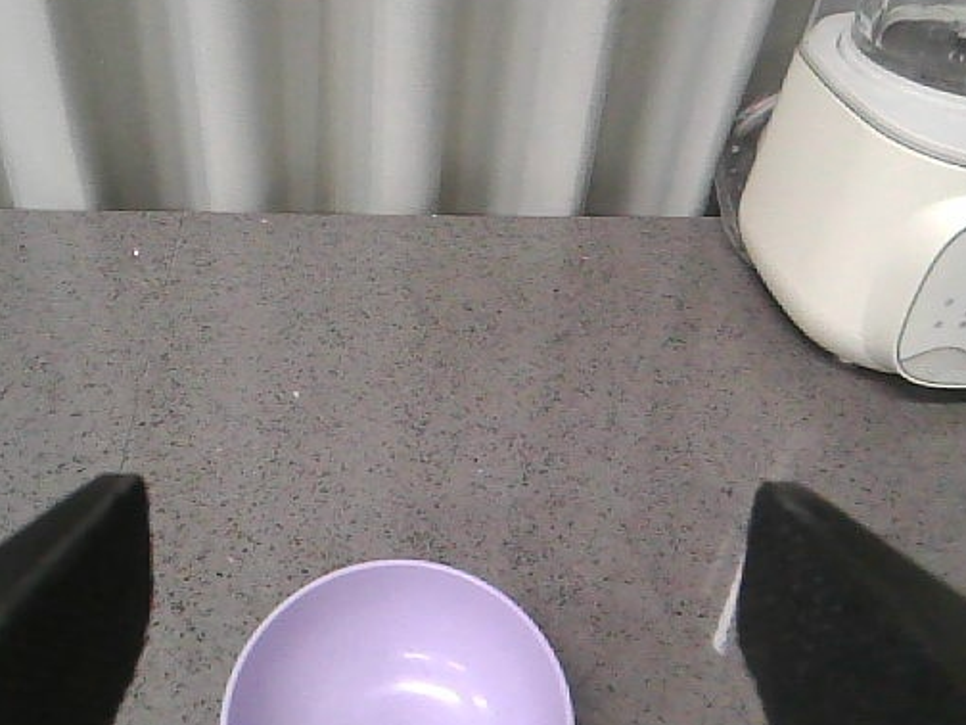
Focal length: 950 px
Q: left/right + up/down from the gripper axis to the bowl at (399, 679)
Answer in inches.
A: left 0.8 in and down 9.0 in
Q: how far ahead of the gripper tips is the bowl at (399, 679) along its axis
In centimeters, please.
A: about 22.9 cm
